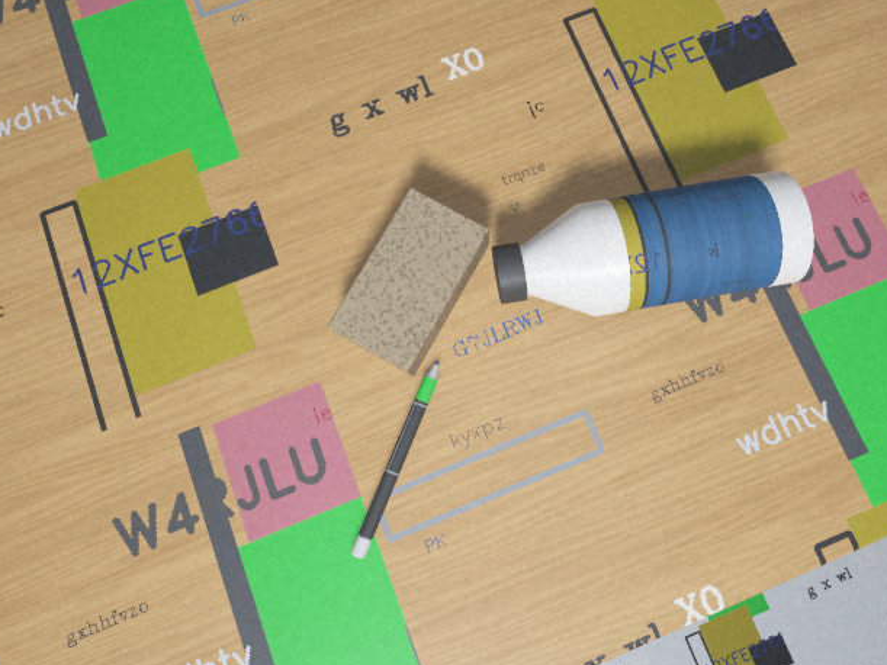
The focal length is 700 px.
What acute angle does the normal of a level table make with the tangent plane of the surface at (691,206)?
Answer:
66°
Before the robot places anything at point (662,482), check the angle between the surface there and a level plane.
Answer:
0°
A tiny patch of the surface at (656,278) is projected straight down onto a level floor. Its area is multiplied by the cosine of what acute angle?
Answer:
41°
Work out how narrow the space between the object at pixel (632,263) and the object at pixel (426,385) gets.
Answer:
2 inches
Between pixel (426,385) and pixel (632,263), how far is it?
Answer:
5 inches
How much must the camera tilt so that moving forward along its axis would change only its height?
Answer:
8°
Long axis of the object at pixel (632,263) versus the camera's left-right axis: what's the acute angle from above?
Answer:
9°
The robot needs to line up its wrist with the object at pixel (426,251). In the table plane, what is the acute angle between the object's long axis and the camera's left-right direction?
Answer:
61°
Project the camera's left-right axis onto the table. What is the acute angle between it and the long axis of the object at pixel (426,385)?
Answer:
68°
